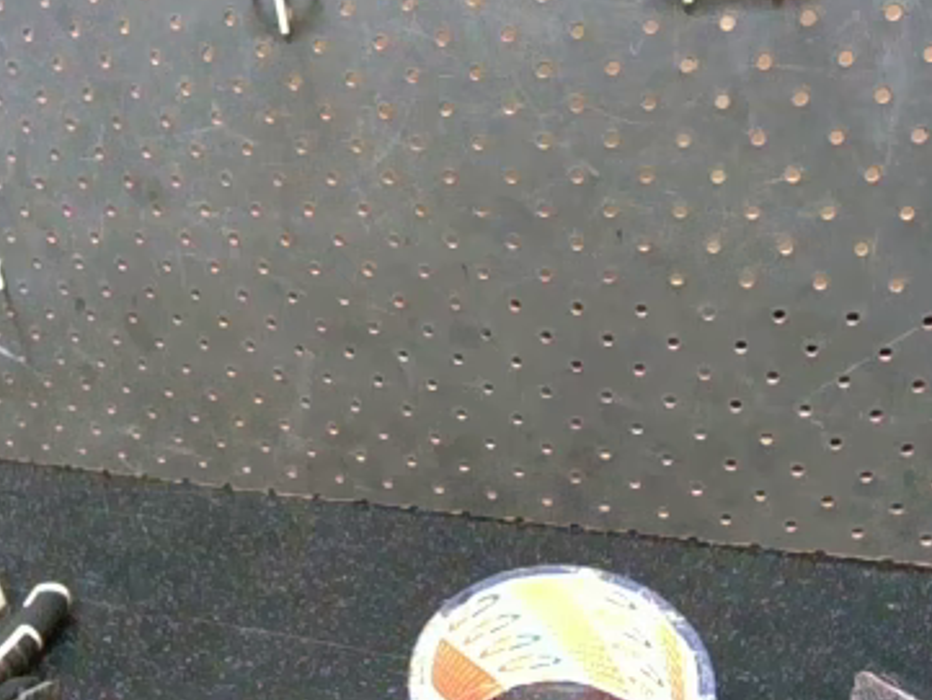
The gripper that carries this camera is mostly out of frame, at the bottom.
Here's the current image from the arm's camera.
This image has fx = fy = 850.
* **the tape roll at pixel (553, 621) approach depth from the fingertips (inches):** 6.0
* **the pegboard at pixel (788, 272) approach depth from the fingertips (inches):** 9.2
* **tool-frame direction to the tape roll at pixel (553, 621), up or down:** down
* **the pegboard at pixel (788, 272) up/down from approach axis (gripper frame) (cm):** 2.3 down
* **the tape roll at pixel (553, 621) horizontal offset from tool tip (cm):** 3.1 to the right
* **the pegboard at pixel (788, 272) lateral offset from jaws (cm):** 12.0 to the right
